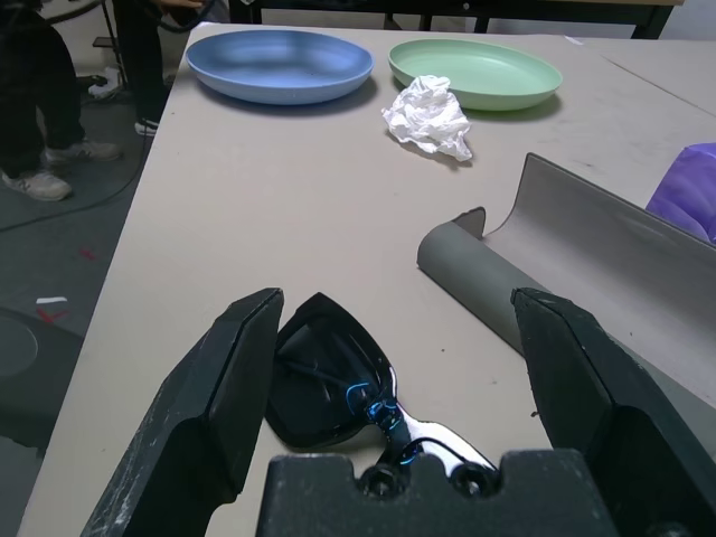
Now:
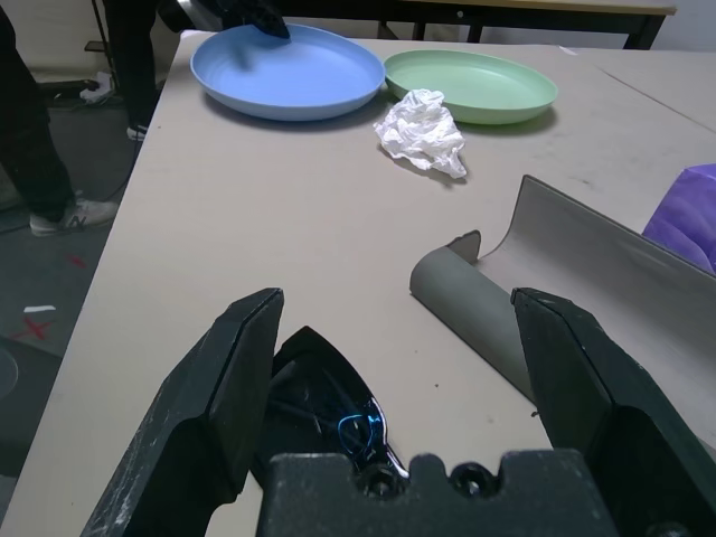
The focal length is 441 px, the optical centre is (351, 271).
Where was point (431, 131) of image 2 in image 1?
[437, 116]
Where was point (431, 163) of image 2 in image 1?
[437, 147]
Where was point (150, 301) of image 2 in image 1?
[169, 273]
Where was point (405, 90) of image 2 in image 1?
[412, 76]
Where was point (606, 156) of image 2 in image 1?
[611, 140]
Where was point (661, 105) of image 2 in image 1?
[667, 93]
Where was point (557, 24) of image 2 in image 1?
[564, 15]
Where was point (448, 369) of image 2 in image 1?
[454, 336]
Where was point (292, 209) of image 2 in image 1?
[303, 190]
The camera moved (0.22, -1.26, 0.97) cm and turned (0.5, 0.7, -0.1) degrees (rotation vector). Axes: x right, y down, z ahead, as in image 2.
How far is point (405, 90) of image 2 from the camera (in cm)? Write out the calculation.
Same point in image 1: (412, 76)
Lens distortion: small
Without the rotation = (412, 76) rotated by (-0.5, -0.7, 0.1) degrees = (407, 81)
Disparity in y = 81 - 90 = -9 px, too small to triangulate
Depth ~ 43.4 cm
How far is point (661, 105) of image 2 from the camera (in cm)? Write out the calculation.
Same point in image 1: (667, 93)
Lens distortion: small
Without the rotation = (667, 93) rotated by (-0.5, -0.7, 0.1) degrees = (658, 100)
Disparity in y = 100 - 105 = -5 px, too small to triangulate
Depth ~ 55.3 cm
